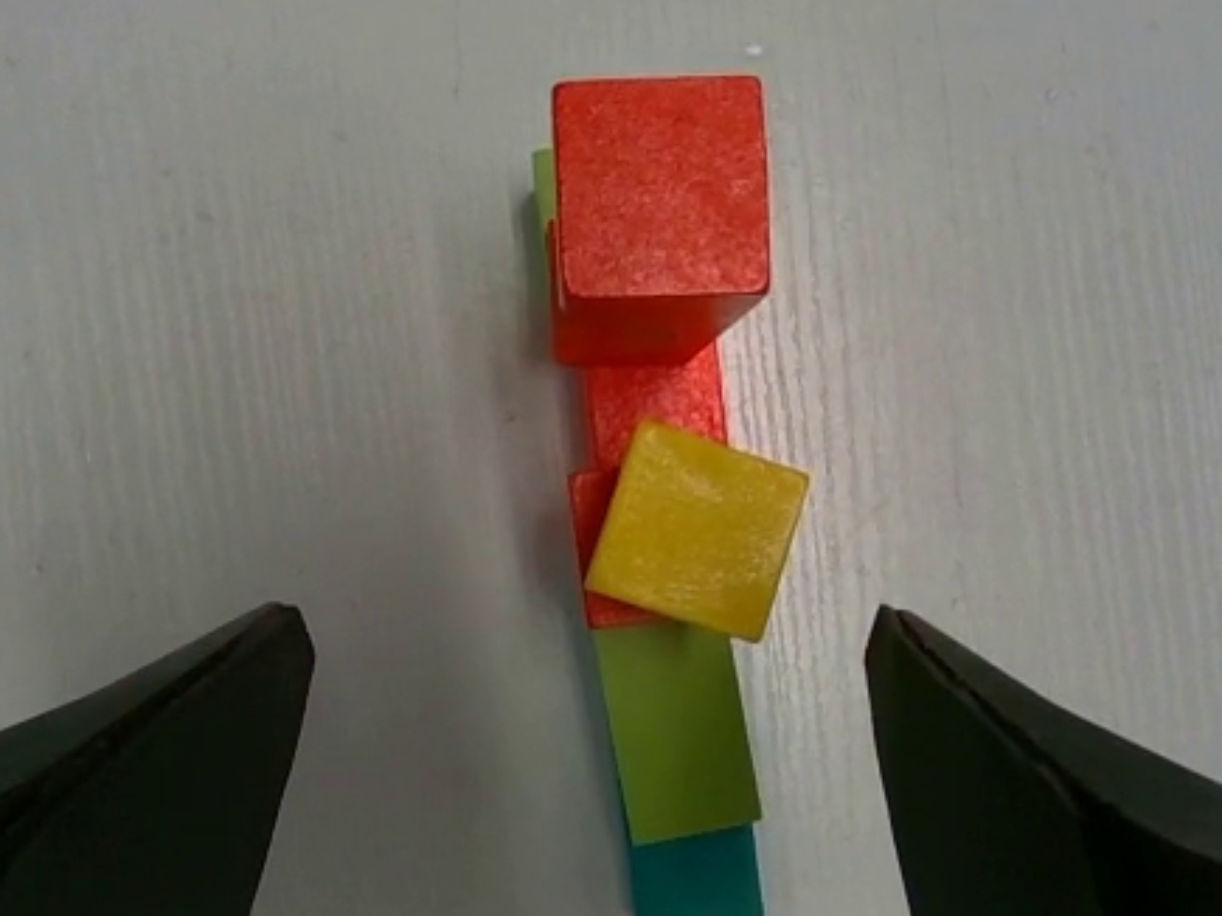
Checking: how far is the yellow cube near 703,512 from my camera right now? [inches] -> roughly 5.9 in
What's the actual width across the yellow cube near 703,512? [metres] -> roughly 0.025 m
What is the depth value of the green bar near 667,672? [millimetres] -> roughly 199 mm
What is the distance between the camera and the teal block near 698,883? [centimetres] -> roughly 21.3 cm
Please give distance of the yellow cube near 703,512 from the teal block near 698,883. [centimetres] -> roughly 9.5 cm
